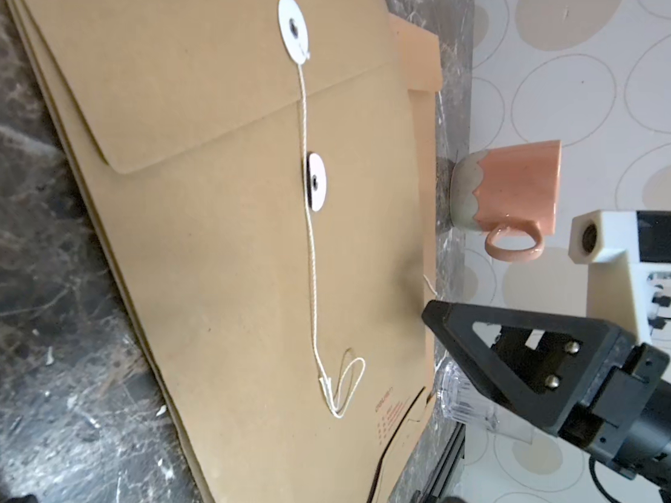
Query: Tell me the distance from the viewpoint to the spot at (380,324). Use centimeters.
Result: Approximately 28.8cm
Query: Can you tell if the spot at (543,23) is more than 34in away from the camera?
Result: No
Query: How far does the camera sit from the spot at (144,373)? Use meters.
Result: Approximately 0.116m
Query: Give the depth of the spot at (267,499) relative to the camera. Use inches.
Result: Approximately 6.6in
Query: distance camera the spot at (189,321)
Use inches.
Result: Approximately 5.0in
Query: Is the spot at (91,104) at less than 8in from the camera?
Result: Yes
